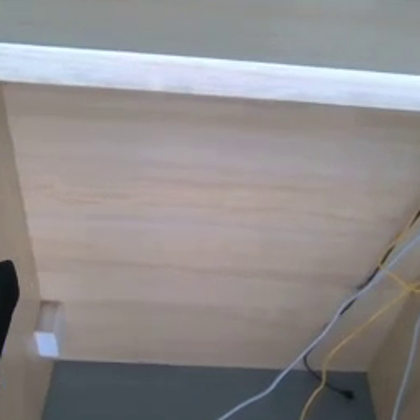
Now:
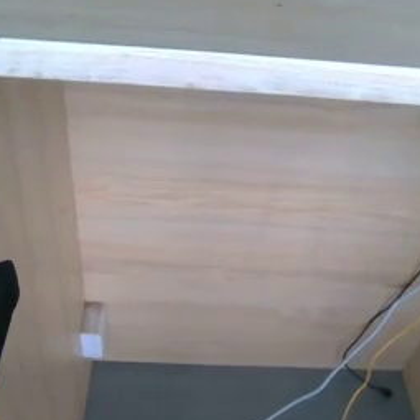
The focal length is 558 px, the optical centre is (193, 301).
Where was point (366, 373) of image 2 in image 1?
[322, 374]
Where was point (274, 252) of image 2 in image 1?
[225, 252]
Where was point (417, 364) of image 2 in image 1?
[379, 366]
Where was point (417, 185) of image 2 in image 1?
[364, 185]
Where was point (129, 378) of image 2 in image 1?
[89, 377]
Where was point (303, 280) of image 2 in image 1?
[258, 281]
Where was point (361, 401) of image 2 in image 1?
[320, 402]
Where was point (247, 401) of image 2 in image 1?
[207, 401]
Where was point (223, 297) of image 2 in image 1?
[178, 297]
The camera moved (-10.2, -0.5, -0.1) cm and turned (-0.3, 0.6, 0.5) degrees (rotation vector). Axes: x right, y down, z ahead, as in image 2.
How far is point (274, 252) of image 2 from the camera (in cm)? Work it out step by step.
Match in image 1: (225, 252)
Lens distortion: small
Without the rotation = (225, 252) rotated by (0.3, -0.6, -0.5) degrees = (219, 249)
Parallax in x = 219 − 274 = -55 px
Pixels from centre = 219 − 193 = 26 px
Depth = (focal length × move right − pixels from centre × move ahead) / parallax = (558 × (-10.2) − 26 × (-0.1)) / (-55) = (-5691.6 − (-2.6)) / (-55) = -5689 / (-55) = 103.4 cm
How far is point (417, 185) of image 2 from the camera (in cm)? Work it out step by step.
Match in image 1: (364, 185)
Lens distortion: small
Without the rotation = (364, 185) rotated by (0.3, -0.6, -0.5) degrees = (357, 181)
Parallax in x = 357 − 417 = -60 px
Pixels from centre = 357 − 193 = 164 px
Depth = (focal length × move right − pixels from centre × move ahead) / parallax = (558 × (-10.2) − 164 × (-0.1)) / (-60) = (-5691.6 − (-16.4)) / (-60) = -5675.2 / (-60) = 94.6 cm
